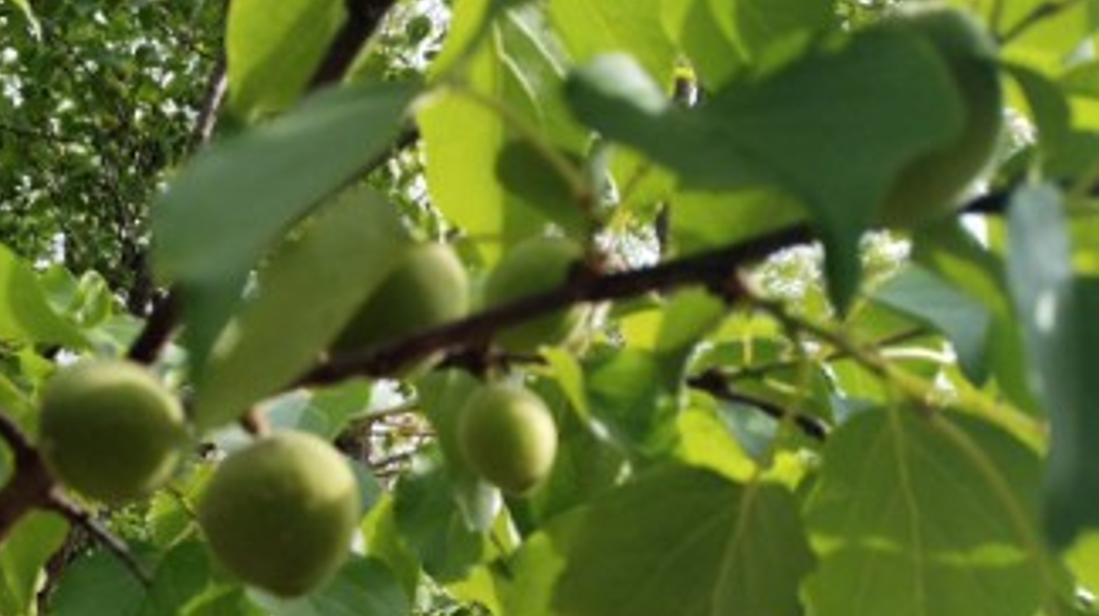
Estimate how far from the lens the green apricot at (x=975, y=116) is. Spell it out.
Seventeen inches.
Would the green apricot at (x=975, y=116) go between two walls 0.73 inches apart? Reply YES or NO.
NO.
